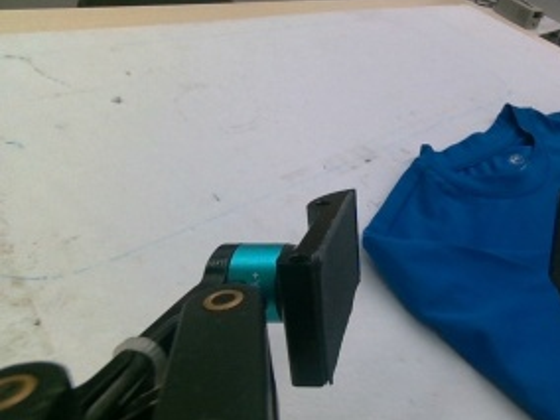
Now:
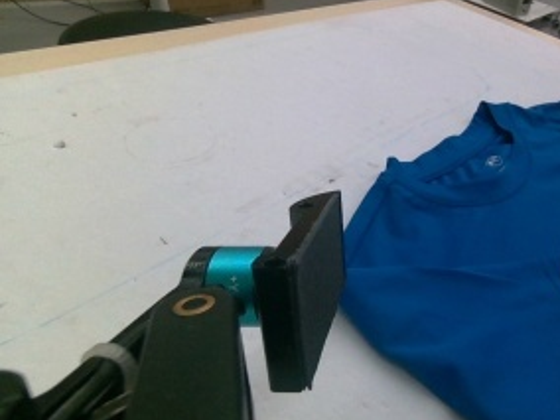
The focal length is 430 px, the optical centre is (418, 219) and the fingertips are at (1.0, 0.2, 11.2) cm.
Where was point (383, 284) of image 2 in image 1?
[420, 256]
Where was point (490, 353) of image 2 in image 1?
[512, 326]
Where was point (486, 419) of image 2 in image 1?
[509, 380]
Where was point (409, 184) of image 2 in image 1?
[440, 170]
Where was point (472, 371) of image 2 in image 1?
[498, 338]
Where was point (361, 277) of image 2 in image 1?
[399, 246]
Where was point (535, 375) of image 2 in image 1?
[552, 348]
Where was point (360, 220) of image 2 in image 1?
[396, 199]
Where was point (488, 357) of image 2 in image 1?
[511, 329]
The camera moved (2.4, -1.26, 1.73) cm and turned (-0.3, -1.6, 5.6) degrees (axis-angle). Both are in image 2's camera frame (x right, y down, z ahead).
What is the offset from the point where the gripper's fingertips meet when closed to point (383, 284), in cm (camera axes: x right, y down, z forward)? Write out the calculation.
In image 1: (420, 256)
Lens distortion: small
Corrected for the turn = (420, 256) rotated by (0.3, 1.6, -5.6) degrees = (435, 253)
Disparity in x = 435 − 383 = 52 px
Pixels from centre = 435 − 418 = 17 px
Depth = (focal length × move right − pixels from centre × move ahead) / disparity = (430 × 2.4 − 17 × 1.73) / 52 = (1032 − 29.41) / 52 = 1002.59 / 52 = 19.3 cm
Right of the camera = (x − centre x) × depth / focal length = (383 − 418) × 19.3 / 430 = -1.6 cm
Down from the camera = (y − centre y) × depth / focal length = (284 − 219) × 19.3 / 430 = 2.9 cm
Offset = (right, down, depth) − fingertips = (-1.6, 2.9, 19.3) − (1.0, 0.2, 11.2) = (-2.6, 2.7, 8.1) cm
Is that point where the fingertips would close? no
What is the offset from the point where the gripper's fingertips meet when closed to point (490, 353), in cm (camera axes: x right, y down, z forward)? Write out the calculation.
In image 1: (512, 326)
Lens distortion: small
Corrected for the turn = (512, 326) rotated by (0.3, 1.6, -5.6) degrees = (534, 314)
Disparity in x = 534 − 490 = 44 px
Pixels from centre = 534 − 418 = 116 px
Depth = (focal length × move right − pixels from centre × move ahead) / disparity = (430 × 2.4 − 116 × 1.73) / 44 = (1032 − 200.68) / 44 = 831.32 / 44 = 18.9 cm
Right of the camera = (x − centre x) × depth / focal length = (490 − 418) × 18.9 / 430 = 3.2 cm
Down from the camera = (y − centre y) × depth / focal length = (353 − 219) × 18.9 / 430 = 5.9 cm
Offset = (right, down, depth) − fingertips = (3.2, 5.9, 18.9) − (1.0, 0.2, 11.2) = (2.2, 5.7, 7.7) cm
Is that point where the fingertips would close? no
